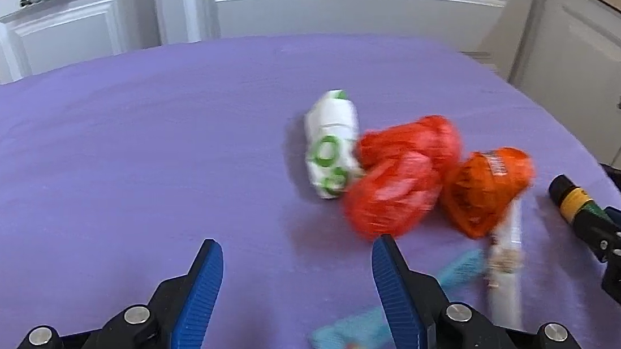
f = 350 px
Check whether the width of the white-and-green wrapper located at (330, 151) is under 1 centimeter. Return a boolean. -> False
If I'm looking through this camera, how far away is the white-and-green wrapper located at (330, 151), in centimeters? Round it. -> 20
